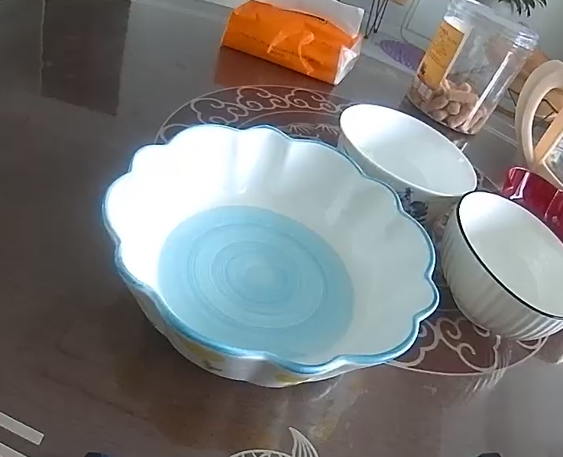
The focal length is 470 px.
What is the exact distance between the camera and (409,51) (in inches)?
99.47

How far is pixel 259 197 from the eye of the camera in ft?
1.01

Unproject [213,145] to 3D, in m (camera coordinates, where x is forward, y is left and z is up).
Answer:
(0.288, 0.042, 0.052)

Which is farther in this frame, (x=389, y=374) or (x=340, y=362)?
(x=389, y=374)

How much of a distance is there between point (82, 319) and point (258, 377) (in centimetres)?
9.9

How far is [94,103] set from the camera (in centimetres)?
37.6

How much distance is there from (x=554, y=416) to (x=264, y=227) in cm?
23.8

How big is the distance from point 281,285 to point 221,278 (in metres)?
0.04

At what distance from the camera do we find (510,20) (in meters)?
0.49

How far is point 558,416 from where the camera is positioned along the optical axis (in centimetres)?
26.8

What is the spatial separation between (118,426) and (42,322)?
0.233ft

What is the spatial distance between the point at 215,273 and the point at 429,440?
5.96 inches

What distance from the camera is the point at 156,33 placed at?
522 millimetres

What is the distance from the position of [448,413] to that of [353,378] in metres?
0.06

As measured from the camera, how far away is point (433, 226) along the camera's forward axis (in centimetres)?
33.7

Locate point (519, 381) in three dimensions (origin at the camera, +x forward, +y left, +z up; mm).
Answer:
(280, -164, -98)

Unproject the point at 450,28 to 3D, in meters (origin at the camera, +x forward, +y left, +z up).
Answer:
(0.486, -0.188, 0.240)

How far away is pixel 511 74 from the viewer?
0.50 meters

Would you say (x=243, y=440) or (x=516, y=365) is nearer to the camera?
(x=243, y=440)

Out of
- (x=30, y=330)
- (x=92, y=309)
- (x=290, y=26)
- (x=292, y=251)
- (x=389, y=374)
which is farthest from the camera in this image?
(x=290, y=26)

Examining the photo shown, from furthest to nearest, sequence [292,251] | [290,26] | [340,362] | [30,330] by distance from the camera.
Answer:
[290,26] > [292,251] > [30,330] > [340,362]

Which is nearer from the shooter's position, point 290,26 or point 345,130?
point 345,130

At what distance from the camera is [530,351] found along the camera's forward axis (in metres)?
0.31
